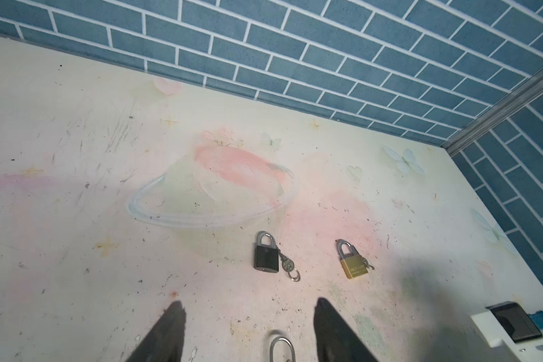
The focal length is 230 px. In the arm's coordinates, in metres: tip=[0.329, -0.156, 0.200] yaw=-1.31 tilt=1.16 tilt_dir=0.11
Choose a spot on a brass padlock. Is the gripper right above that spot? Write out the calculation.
Brass padlock: at (356, 265)
Where the gripper would land: (182, 346)
Error right in the picture ≈ 0.241 m
Error up in the picture ≈ 0.097 m
Picture right, in the arm's axes = (cos(yaw), sin(yaw)) = (cos(-1.31), sin(-1.31)) = (0.258, -0.966)
Picture up, in the arm's axes = (-sin(yaw), cos(yaw)) = (0.966, 0.258)
Move = error right · picture right + error up · picture up = 0.241 · (0.258, -0.966) + 0.097 · (0.966, 0.258) = (0.156, -0.208) m
Target = tip + move = (0.329, -0.156) + (0.156, -0.208) = (0.485, -0.364) m
Distance to move = √(0.156² + (-0.208)²) = 0.260 m
Lined up (within 0.02 m)? 0.260 ≥ 0.02, so no
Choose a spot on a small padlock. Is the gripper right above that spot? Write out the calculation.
Small padlock: at (266, 254)
Where the gripper would land: (182, 346)
Error right in the picture ≈ 0.094 m
Error up in the picture ≈ 0.096 m
Picture right, in the arm's axes = (cos(yaw), sin(yaw)) = (cos(-1.31), sin(-1.31)) = (0.258, -0.966)
Picture up, in the arm's axes = (-sin(yaw), cos(yaw)) = (0.966, 0.258)
Move = error right · picture right + error up · picture up = 0.094 · (0.258, -0.966) + 0.096 · (0.966, 0.258) = (0.117, -0.066) m
Target = tip + move = (0.329, -0.156) + (0.117, -0.066) = (0.446, -0.222) m
Distance to move = √(0.117² + (-0.066)²) = 0.134 m
Lined up (within 0.02 m)? 0.134 ≥ 0.02, so no
